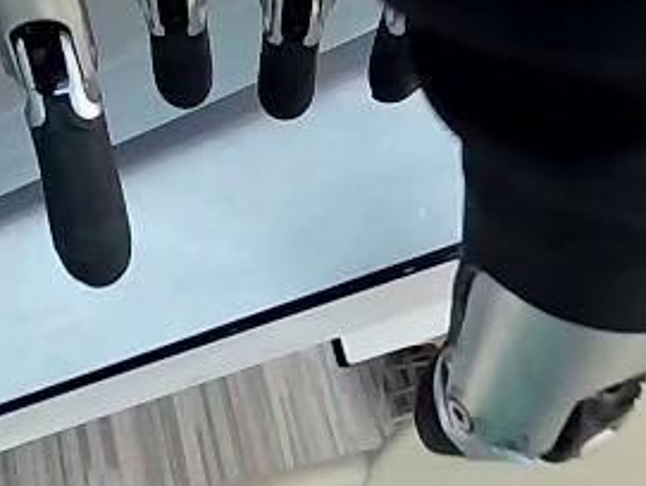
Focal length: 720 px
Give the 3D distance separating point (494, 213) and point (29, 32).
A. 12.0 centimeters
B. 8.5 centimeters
B.
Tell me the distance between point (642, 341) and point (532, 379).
1.2 centimeters
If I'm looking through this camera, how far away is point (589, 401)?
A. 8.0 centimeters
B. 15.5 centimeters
A.
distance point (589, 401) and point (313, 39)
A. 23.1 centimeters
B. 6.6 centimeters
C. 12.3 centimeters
C.
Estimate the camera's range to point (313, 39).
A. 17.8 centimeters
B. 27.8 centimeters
A.
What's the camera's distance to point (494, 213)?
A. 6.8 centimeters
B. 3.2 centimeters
A.
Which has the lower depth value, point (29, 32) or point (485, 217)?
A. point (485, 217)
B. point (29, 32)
A.
